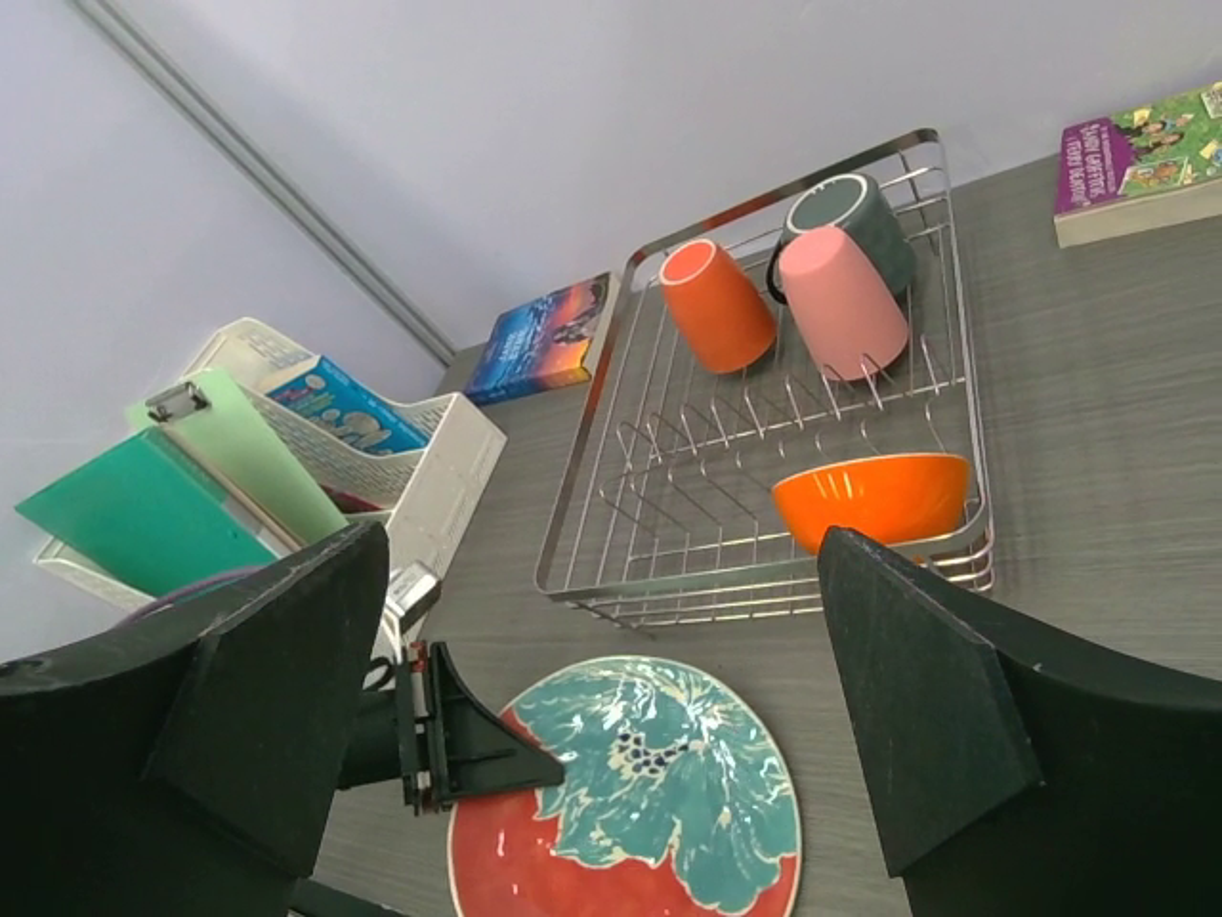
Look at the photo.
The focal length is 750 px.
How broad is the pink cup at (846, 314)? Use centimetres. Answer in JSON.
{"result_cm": 6.9}

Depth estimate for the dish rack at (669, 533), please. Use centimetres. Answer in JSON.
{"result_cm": 65.2}

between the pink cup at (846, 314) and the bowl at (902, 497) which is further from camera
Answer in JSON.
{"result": "pink cup"}

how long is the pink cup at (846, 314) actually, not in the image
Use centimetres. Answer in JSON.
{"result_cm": 11.9}

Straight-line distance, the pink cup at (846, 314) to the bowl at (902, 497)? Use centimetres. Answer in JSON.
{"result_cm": 20.0}

